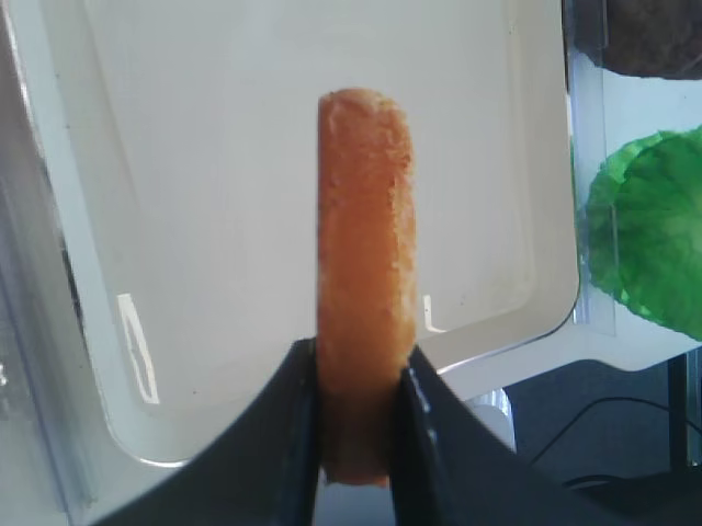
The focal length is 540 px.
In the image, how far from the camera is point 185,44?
0.233 metres

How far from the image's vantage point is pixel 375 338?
0.300 ft

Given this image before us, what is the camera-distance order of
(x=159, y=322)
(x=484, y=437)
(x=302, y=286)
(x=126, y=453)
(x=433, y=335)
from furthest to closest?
(x=433, y=335)
(x=302, y=286)
(x=159, y=322)
(x=126, y=453)
(x=484, y=437)

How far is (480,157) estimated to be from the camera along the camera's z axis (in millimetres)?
295

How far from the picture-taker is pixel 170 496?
0.063m

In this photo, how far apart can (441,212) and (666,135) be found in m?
0.128

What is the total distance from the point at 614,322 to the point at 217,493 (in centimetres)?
30.1

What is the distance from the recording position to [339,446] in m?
0.098

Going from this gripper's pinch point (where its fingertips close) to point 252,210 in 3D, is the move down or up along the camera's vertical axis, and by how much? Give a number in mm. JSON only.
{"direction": "up", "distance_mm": 41}

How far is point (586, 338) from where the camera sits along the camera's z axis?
34.0 cm

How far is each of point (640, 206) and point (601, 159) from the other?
34 mm

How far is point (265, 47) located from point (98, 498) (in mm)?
215

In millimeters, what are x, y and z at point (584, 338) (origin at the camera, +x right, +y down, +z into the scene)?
(145, 62, 339)

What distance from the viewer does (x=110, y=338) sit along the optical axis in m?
0.233

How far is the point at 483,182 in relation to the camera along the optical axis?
11.71 inches

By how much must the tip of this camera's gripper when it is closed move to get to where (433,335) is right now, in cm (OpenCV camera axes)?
(4.4, 2.6, 17.6)

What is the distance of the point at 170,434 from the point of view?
23.9 cm

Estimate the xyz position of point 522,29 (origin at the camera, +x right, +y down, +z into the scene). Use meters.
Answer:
(0.091, -0.113, 0.291)

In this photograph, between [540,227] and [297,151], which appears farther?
[540,227]

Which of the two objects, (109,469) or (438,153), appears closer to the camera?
(109,469)

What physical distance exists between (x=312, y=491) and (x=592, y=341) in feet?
0.961

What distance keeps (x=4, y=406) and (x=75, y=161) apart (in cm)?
10.3

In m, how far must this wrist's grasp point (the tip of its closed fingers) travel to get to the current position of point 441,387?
0.031

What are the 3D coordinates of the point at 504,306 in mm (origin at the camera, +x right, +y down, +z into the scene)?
(88, 40, 314)

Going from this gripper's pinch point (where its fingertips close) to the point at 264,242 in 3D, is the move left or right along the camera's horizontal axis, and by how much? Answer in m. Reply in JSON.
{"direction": "left", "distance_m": 0.043}

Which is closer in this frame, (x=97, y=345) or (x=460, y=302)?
(x=97, y=345)

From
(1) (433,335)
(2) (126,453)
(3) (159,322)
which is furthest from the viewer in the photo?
(1) (433,335)
